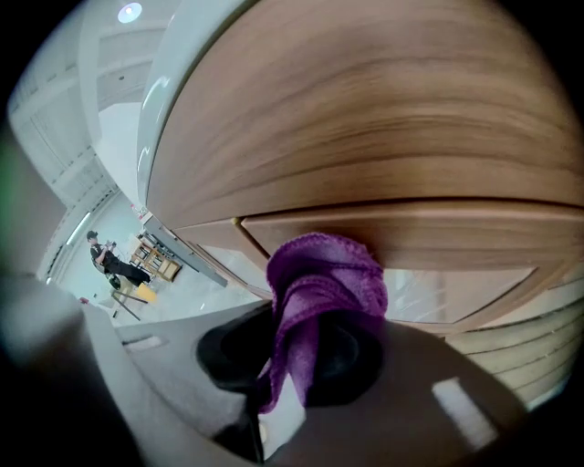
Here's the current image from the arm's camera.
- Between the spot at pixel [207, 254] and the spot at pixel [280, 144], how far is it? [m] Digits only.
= 0.333
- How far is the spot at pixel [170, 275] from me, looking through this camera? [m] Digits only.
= 1.559
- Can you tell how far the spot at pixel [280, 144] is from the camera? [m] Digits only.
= 0.060
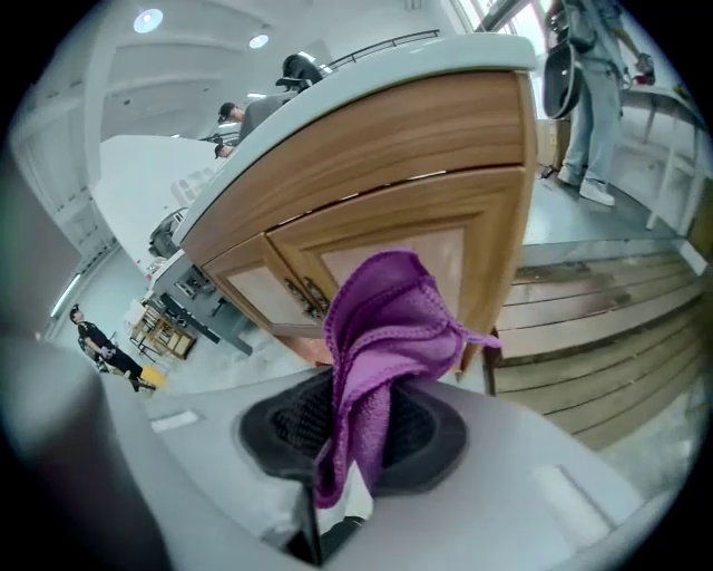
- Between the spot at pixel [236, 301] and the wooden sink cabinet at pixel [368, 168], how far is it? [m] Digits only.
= 0.438
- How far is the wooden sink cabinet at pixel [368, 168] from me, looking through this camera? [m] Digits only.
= 0.136
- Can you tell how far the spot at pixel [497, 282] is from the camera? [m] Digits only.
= 0.183
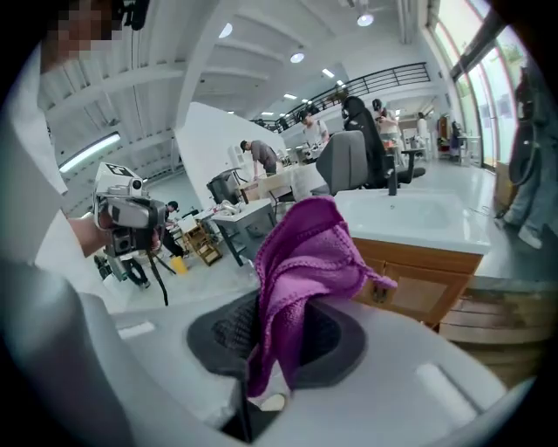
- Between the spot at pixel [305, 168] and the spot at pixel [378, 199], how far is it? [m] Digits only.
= 0.946
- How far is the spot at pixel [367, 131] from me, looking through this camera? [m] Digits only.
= 0.823
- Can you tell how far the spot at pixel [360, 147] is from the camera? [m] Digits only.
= 0.814
